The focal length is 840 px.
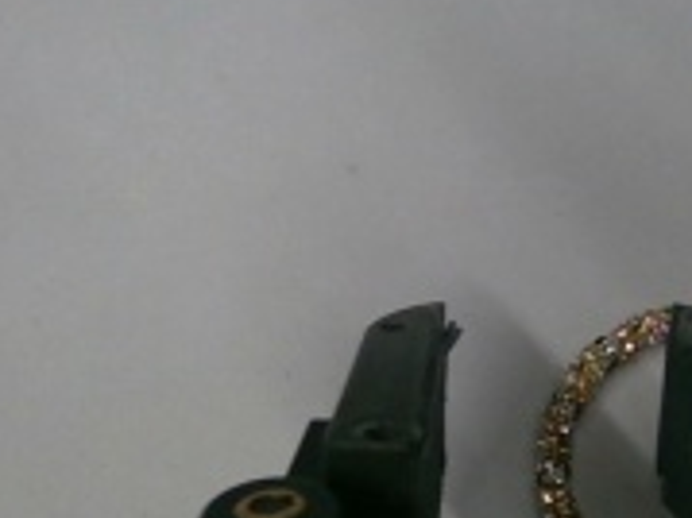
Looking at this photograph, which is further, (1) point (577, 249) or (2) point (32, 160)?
(2) point (32, 160)

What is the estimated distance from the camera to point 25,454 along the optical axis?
0.132 meters

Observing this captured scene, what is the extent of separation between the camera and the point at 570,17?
0.434ft

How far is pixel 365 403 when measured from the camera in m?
0.076

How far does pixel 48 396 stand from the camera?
0.134m

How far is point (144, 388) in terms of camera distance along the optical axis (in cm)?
13.0

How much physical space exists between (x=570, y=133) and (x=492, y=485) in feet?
0.177

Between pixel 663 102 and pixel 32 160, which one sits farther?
pixel 32 160

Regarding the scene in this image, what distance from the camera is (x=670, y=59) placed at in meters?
0.126

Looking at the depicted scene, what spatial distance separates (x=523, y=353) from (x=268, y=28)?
0.227ft

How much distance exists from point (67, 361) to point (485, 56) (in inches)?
3.16

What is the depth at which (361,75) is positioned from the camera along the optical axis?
0.453 ft

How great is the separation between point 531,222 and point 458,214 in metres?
0.011

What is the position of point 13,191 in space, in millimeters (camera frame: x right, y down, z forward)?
(-53, -11, 147)

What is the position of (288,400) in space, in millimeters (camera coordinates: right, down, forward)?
(-8, 21, 124)

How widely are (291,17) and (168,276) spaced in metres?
0.048

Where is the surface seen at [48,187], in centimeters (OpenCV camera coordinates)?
(-4.7, -1.1, 14.5)

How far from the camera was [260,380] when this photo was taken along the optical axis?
0.414 feet

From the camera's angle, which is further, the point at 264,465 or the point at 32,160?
the point at 32,160

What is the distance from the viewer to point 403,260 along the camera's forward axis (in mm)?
127

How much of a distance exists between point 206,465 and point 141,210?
4.2 centimetres
